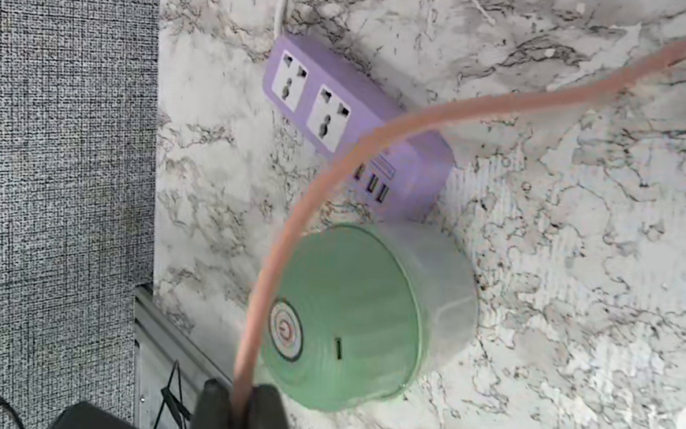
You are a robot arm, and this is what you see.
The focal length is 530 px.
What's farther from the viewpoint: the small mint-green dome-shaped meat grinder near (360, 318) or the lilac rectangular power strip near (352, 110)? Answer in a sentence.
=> The lilac rectangular power strip is more distant.
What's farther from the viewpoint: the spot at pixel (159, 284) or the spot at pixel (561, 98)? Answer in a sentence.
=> The spot at pixel (159, 284) is more distant.
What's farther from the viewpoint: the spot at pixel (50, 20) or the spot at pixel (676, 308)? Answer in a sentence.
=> The spot at pixel (50, 20) is more distant.
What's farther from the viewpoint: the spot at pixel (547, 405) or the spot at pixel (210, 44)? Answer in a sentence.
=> The spot at pixel (210, 44) is more distant.
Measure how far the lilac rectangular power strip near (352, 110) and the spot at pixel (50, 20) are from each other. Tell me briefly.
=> Estimated: 18.6 inches.
